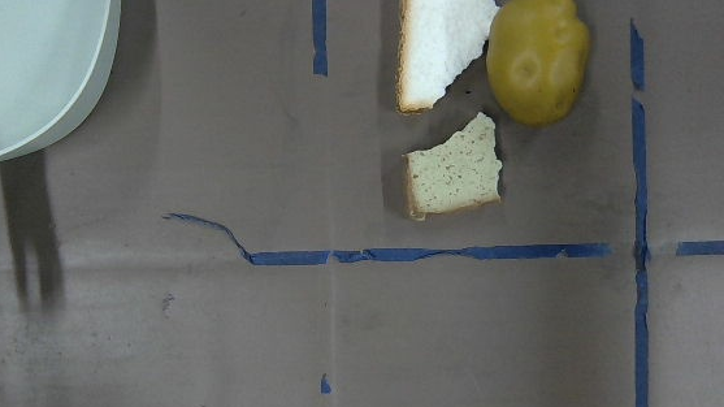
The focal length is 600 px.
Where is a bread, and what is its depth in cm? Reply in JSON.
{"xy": [447, 7], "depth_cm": 42.9}
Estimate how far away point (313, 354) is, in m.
0.451
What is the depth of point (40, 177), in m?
0.444
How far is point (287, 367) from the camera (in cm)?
45.1
